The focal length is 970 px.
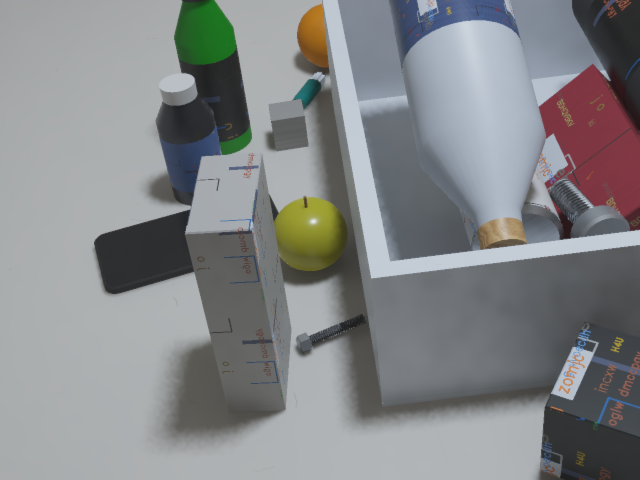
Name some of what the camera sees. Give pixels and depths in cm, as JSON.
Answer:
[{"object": "bottle", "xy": [472, 108], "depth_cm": 63.0}, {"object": "plug", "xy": [310, 89], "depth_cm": 96.5}]

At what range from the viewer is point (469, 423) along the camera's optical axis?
2.116ft

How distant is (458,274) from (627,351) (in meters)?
0.12

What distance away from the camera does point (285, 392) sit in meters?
0.67

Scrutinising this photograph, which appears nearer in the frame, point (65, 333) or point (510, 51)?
point (510, 51)

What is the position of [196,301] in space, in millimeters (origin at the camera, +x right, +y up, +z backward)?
(-98, -49, -763)

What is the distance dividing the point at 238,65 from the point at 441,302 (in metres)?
0.37

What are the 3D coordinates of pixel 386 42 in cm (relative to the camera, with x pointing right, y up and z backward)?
(6.3, 18.8, -91.8)

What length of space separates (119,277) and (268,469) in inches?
9.07

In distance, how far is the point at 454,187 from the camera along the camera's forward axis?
642mm

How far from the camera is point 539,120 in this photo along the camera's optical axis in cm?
64.6

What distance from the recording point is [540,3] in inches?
35.61

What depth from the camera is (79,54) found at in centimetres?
109.7

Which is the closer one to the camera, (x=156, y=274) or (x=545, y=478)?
(x=545, y=478)

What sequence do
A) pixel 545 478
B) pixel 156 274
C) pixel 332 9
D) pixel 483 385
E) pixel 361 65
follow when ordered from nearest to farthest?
pixel 545 478 → pixel 483 385 → pixel 156 274 → pixel 332 9 → pixel 361 65

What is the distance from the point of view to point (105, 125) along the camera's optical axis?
976 millimetres

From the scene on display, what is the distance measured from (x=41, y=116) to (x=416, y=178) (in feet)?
1.34

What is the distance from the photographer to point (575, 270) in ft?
1.95
